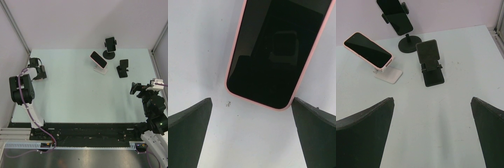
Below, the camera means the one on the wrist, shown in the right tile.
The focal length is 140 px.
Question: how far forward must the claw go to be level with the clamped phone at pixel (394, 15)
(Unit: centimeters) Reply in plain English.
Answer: 41.0 centimetres or so.

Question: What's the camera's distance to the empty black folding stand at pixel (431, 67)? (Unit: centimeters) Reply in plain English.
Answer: It's 45.2 centimetres away.

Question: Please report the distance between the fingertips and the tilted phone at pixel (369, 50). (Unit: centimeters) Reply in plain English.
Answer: roughly 39.6 centimetres

